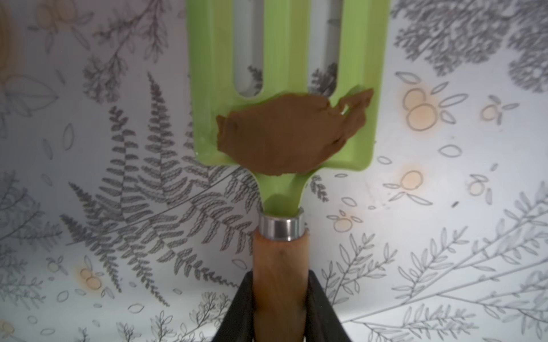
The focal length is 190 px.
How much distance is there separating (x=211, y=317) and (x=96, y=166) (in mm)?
95

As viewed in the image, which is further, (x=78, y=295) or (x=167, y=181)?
(x=78, y=295)

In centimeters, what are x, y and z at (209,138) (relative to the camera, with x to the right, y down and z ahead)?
(-2.9, -1.2, 8.1)

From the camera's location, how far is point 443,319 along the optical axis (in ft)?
0.313

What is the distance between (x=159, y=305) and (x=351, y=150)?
0.129 meters

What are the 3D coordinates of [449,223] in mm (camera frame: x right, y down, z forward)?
(76, 22, 84)

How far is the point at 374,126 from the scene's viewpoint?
77 millimetres

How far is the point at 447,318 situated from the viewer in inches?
3.75

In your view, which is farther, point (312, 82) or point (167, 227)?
point (167, 227)

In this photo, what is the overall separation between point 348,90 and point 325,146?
0.90 inches

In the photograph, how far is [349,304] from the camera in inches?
3.84

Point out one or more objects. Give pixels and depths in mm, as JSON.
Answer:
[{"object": "green slotted hand trowel", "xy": [284, 59], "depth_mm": 72}]

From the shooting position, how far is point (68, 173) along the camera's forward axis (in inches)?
3.70

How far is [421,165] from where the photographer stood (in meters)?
0.080

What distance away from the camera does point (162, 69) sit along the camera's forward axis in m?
0.080

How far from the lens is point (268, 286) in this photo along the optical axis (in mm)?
75

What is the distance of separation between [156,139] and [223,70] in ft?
0.139
